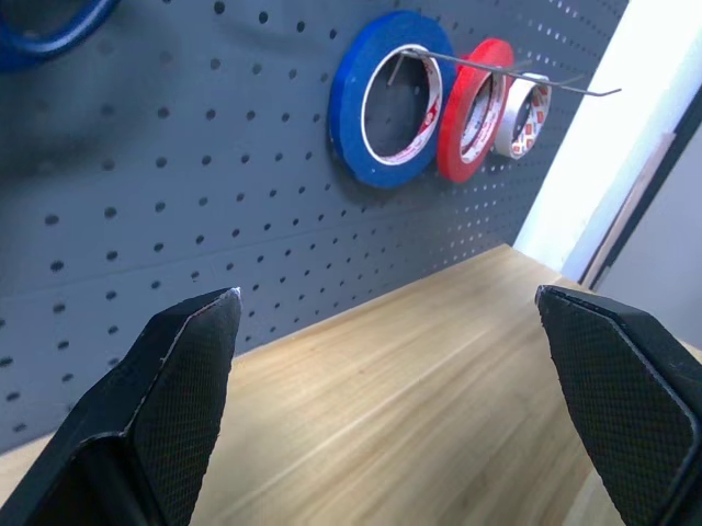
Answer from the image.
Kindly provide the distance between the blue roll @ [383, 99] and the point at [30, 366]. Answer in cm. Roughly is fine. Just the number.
26
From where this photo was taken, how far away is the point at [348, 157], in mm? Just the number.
278
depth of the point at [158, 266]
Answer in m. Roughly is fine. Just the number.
0.24
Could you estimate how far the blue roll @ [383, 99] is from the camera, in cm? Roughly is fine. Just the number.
30
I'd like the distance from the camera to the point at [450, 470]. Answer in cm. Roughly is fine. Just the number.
29
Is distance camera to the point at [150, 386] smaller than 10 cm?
yep
